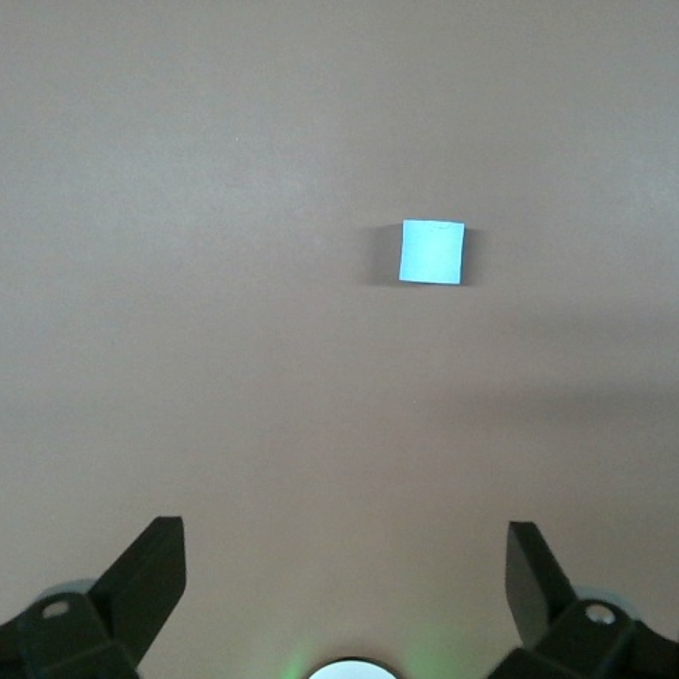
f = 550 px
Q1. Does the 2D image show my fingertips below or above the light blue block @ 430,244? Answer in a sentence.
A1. The fingertips appear below the light blue block @ 430,244 in the 2D image.

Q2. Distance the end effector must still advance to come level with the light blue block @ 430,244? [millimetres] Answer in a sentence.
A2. Looking down the gripper's axis, the fingertips are behind the light blue block @ 430,244 by 384 millimetres.

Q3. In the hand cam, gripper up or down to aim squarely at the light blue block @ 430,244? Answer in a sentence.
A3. The gripper, to aim squarely at the light blue block @ 430,244, must move in the image up.

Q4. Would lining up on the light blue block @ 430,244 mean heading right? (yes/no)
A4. Yes.

